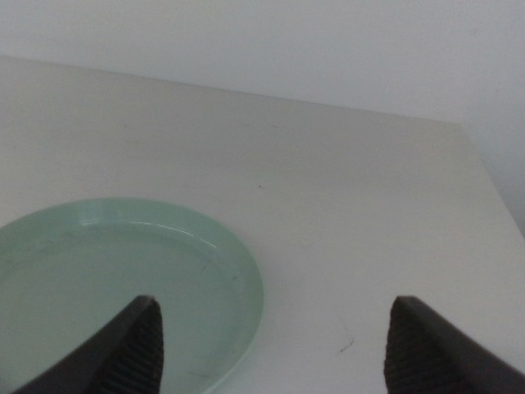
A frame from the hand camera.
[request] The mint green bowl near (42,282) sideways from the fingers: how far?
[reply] I'd say 0.143 m to the left.
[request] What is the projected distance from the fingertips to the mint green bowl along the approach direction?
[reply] About 0.179 m, forward only.
